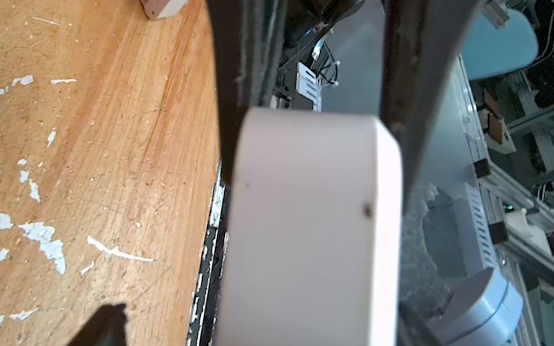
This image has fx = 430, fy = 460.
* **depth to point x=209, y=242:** 36.4 cm
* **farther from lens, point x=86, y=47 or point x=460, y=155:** Point x=460, y=155
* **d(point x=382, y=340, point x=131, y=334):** 26.2 cm
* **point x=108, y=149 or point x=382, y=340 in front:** Point x=382, y=340
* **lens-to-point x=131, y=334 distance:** 29.9 cm
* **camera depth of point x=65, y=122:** 30.5 cm
